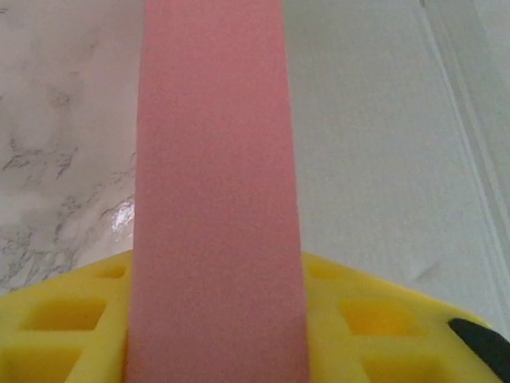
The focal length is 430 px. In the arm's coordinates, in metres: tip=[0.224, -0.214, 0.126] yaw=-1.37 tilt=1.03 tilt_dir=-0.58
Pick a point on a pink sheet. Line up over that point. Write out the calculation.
Pink sheet: pixel (217, 337)
Going straight down, the gripper lands at: (1, 237)
Error right in the image: about -0.027 m, after correcting for the viewing angle (in raw pixels, the point is right of the landing spot)
Error up in the image: about -0.003 m
Image right, in the arm's axes = (cos(yaw), sin(yaw)) = (cos(-1.37), sin(-1.37)) = (0.199, -0.980)
Image up, in the arm's axes = (-sin(yaw), cos(yaw)) = (0.980, 0.199)
Move = error right * image right + error up * image up = -0.027 * (0.199, -0.980) + (-0.003) * (0.980, 0.199) = (-0.008, 0.026) m
Target = tip + move = (0.224, -0.214) + (-0.008, 0.026) = (0.216, -0.188) m
Length of the move = sqrt((-0.008)^2 + 0.026^2) = 0.027 m
Already lined up (within 0.02 m)? 0.027 >= 0.02, so no
